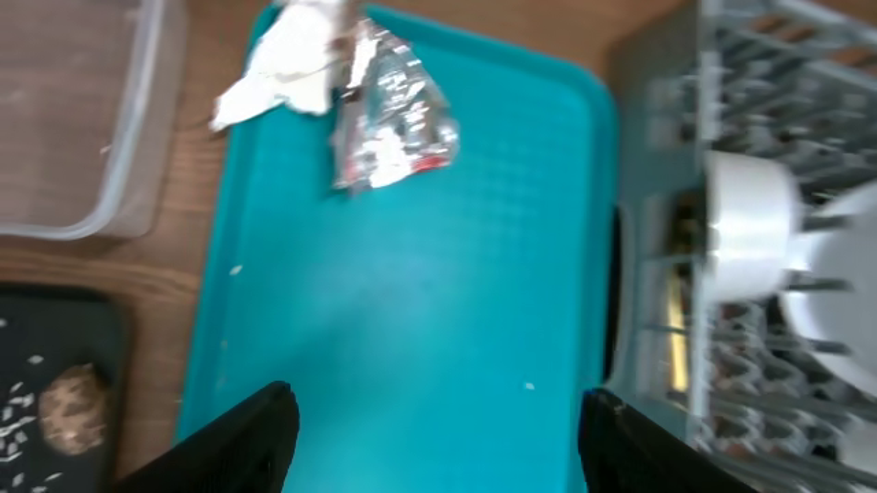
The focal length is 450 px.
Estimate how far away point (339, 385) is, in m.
0.317
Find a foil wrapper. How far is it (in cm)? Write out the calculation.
Location: (398, 134)
Endpoints: (342, 101), (452, 118)
Size in pixels = √((452 − 342)² + (118 − 101)²) = 111 px
Real size ≈ 7.8 cm
Distance = focal length × real size / size in pixels = 450 × 7.8 / 111 = 31.6 cm
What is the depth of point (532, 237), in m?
0.372
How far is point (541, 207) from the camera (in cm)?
37.8
